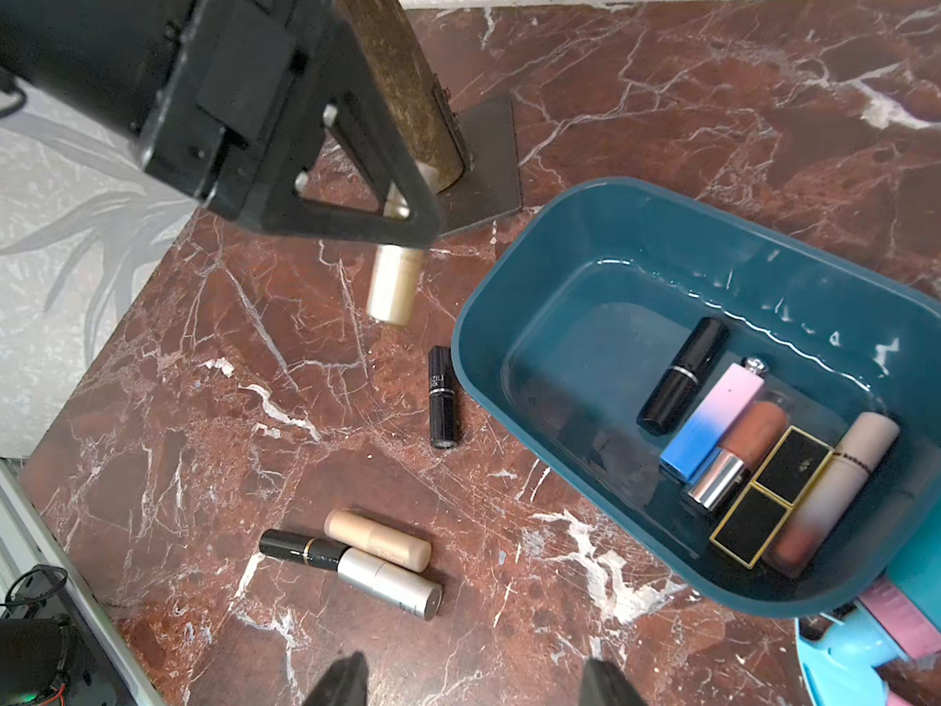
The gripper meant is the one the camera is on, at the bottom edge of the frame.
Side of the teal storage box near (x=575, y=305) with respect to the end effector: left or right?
Right, judging by the image.
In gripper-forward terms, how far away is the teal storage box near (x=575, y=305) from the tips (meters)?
Estimated 0.285 meters.
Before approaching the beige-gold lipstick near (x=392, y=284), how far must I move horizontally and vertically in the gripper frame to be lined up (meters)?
You'd move 0.036 meters left and 0.043 meters up.
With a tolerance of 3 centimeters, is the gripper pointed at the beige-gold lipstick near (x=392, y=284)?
No
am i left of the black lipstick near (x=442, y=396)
No
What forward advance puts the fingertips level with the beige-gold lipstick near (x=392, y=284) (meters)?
It's 0.148 meters.
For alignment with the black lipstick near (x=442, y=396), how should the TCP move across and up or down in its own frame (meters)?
Go 0.023 meters left and 0.058 meters down.
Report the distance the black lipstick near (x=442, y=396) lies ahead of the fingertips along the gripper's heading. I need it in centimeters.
25.7 centimeters from the fingertips.
